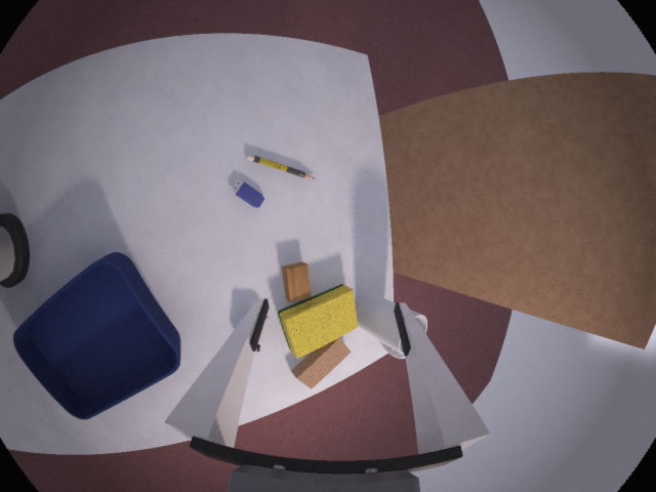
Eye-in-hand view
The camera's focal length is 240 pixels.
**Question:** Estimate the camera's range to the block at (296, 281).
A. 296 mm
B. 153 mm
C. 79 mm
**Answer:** A.

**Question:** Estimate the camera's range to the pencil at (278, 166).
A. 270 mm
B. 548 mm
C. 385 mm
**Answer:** A.

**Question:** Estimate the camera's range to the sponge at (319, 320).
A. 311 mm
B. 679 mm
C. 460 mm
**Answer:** A.

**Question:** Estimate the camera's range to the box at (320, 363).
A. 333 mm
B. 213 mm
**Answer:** A.

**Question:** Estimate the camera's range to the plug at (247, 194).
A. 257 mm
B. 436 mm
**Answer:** A.

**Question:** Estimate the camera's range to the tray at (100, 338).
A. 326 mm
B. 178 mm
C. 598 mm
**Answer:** B.

